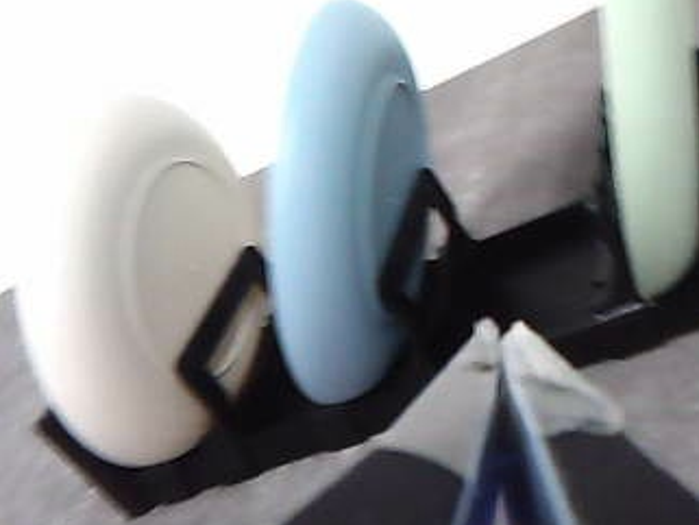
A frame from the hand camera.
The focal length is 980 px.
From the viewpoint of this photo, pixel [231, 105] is 93.1cm away.
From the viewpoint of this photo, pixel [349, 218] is 42.3cm away.
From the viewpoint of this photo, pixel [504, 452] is 11.8cm away.
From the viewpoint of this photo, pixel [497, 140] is 69.6cm away.
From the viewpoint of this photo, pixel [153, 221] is 52.7cm away.
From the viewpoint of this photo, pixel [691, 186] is 35.5cm away.
